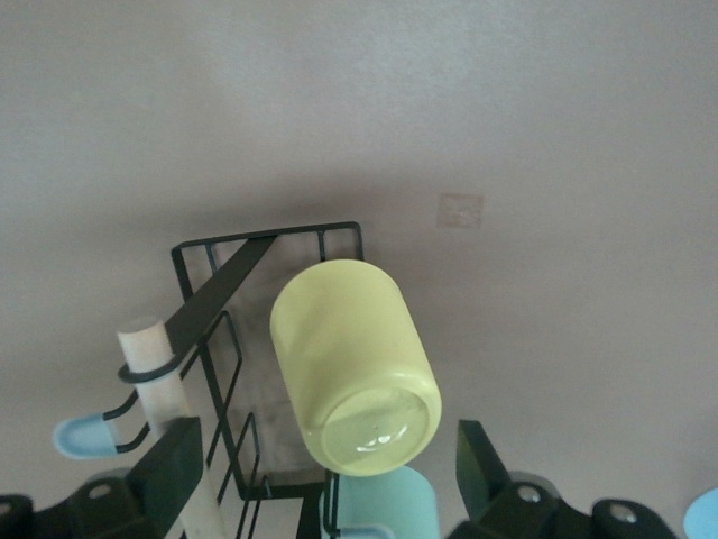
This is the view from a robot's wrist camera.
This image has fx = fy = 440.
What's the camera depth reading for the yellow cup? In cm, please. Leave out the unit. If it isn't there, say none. 17.5
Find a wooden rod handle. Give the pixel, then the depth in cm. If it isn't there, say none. column 164, row 400, 14.0 cm
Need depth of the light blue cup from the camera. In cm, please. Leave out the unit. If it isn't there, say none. 24.0
